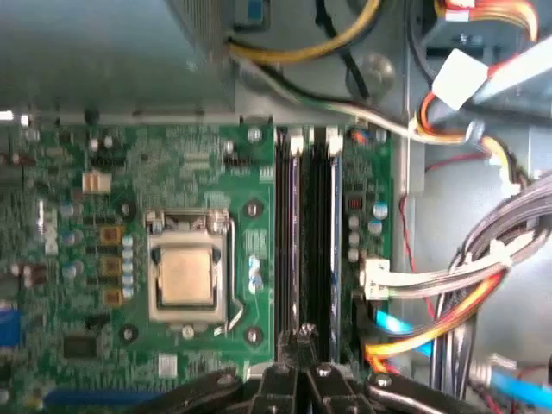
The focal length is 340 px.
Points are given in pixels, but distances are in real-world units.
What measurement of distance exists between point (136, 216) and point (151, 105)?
0.064 meters

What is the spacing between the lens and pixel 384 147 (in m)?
0.199

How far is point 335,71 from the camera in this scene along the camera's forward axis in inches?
8.20

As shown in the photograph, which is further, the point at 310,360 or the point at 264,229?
the point at 264,229

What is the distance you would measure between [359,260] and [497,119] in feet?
0.311

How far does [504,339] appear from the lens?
0.223m

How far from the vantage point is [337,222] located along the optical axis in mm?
179

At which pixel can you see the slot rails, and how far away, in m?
(310, 234), 0.195 m

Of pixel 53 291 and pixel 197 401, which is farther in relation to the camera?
pixel 53 291

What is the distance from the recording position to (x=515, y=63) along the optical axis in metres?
0.110

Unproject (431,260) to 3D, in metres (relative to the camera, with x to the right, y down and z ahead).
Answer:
(0.100, 0.031, 0.217)

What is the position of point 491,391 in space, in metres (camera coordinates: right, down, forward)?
(0.106, 0.088, 0.165)

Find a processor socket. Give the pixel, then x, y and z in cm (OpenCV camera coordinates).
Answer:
(186, 276), at (-5.1, 3.8, 19.8)

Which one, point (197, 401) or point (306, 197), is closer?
point (197, 401)

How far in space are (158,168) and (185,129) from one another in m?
0.028

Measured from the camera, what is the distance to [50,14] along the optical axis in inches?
3.73

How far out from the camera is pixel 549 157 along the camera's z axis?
0.151m

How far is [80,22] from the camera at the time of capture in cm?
10.0

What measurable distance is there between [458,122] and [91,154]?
20.2cm
